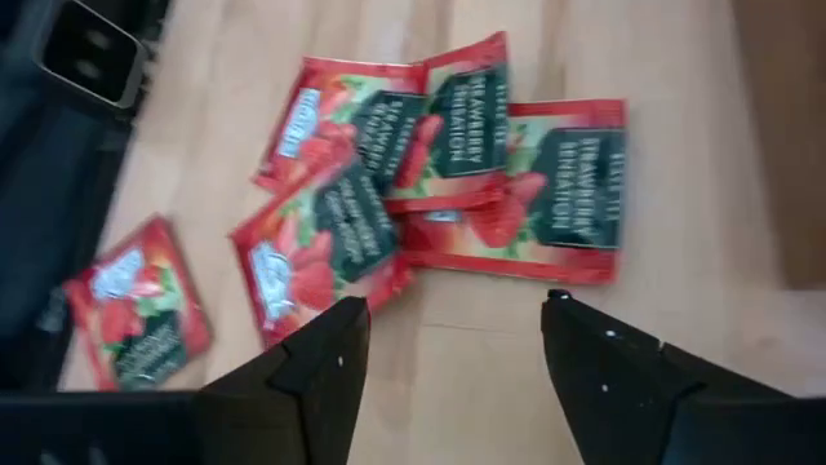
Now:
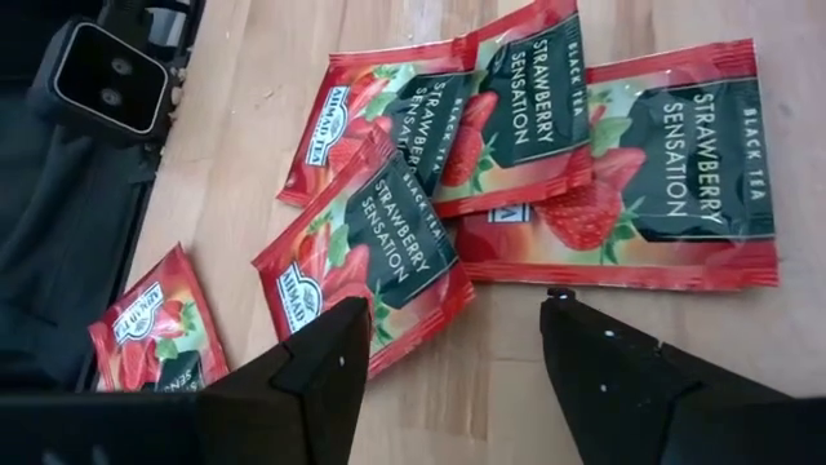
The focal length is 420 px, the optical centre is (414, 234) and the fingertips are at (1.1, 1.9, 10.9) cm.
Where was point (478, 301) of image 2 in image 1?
[415, 281]
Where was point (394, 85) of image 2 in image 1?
[359, 96]
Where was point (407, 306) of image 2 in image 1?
[359, 282]
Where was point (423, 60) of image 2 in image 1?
[385, 77]
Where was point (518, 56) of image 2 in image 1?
[460, 88]
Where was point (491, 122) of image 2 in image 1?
[435, 140]
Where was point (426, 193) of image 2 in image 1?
[379, 192]
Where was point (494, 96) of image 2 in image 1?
[439, 119]
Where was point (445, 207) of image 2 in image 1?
[394, 204]
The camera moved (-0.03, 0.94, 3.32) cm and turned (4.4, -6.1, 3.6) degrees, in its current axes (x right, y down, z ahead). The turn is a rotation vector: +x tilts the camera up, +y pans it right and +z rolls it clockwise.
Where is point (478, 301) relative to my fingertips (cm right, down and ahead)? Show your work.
In image 1: (415, 281)
Lens distortion: small
Corrected for the turn = (415, 281) rotated by (-4.4, 6.1, -3.6) degrees = (464, 313)
Disparity in x = 464 − 478 = -14 px
Pixels from centre = 464 − 414 = 50 px
Depth = (focal length × move right − pixels from centre × move ahead) / disparity = (420 × (-0.03) − 50 × 3.32) / (-14) = (-12.6 − 166) / (-14) = -178.6 / (-14) = 12.8 cm
Right of the camera = (x − centre x) × depth / focal length = (478 − 414) × 12.8 / 420 = 2.0 cm
Down from the camera = (y − centre y) × depth / focal length = (301 − 234) × 12.8 / 420 = 2.0 cm
From the fingertips = (right, down, depth) − fingertips = (2.0, 2.0, 12.8) − (1.1, 1.9, 10.9) = (0.9, 0.1, 1.9) cm
Is that point where the fingertips would close? no
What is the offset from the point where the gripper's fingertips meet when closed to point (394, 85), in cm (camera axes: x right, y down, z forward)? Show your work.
In image 1: (359, 96)
Lens distortion: small
Corrected for the turn = (359, 96) rotated by (-4.4, 6.1, -3.6) degrees = (397, 134)
Disparity in y = 134 − 85 = 49 px
Pixels from centre = 134 − 234 = -100 px
Depth = (focal length × move down − pixels from centre × move ahead) / disparity = (420 × 0.94 − (-100) × 3.32) / 49 = (394.8 − (-332)) / 49 = 726.8 / 49 = 14.8 cm
Right of the camera = (x − centre x) × depth / focal length = (394 − 414) × 14.8 / 420 = -0.7 cm
Down from the camera = (y − centre y) × depth / focal length = (85 − 234) × 14.8 / 420 = -5.3 cm
From the fingertips = (right, down, depth) − fingertips = (-0.7, -5.3, 14.8) − (1.1, 1.9, 10.9) = (-1.8, -7.2, 3.9) cm
Is that point where the fingertips would close? no
